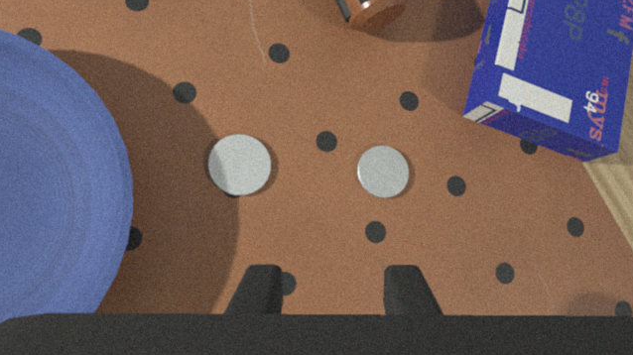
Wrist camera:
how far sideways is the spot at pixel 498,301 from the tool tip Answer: Right by 6.7 centimeters.
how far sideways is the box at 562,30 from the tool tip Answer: Right by 9.5 centimeters.
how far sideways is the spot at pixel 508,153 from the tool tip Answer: Right by 7.6 centimeters.
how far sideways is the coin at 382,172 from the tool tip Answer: Right by 2.0 centimeters.
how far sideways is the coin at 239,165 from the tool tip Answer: Left by 3.5 centimeters.
